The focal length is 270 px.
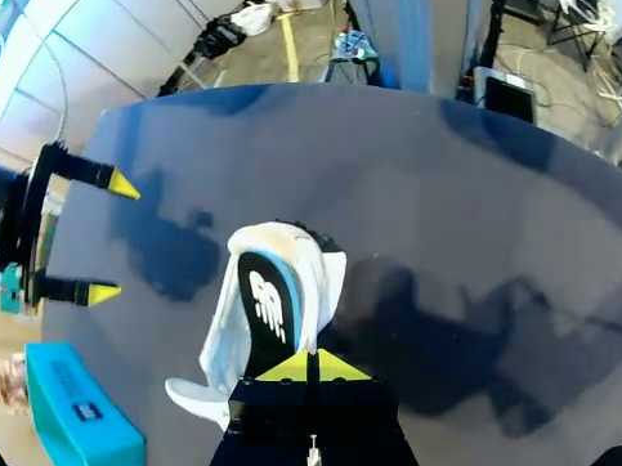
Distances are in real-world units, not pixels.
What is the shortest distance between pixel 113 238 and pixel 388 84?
2.641 ft

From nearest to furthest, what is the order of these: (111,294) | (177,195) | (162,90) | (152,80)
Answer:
(111,294), (177,195), (152,80), (162,90)

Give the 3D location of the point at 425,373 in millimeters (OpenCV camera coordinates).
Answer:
(116, 141, 231)

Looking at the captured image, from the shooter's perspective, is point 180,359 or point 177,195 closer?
point 180,359

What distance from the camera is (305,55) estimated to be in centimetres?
145.6

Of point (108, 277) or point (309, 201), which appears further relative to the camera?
point (108, 277)

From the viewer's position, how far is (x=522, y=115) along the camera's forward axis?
0.648 m

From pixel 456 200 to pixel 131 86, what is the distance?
7.289ft

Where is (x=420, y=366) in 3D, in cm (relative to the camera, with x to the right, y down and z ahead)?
(11.0, 13.3, 23.5)

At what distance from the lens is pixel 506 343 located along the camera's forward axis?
210 millimetres

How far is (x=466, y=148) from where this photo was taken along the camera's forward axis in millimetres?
273

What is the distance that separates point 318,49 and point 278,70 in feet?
0.941

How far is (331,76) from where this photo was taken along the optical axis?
3.055ft

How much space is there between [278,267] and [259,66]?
1826mm

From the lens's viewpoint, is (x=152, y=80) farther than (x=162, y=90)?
No

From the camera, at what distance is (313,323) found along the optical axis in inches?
7.66

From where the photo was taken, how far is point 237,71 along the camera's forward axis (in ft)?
5.311

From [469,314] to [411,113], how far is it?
24.7cm

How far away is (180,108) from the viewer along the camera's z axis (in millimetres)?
462

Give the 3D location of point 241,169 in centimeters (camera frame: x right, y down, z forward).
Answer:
(-9.7, -8.9, 36.4)

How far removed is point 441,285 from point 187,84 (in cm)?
226.3

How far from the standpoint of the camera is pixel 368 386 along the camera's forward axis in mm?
79

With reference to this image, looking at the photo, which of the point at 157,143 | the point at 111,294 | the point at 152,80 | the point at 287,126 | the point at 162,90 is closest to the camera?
the point at 111,294
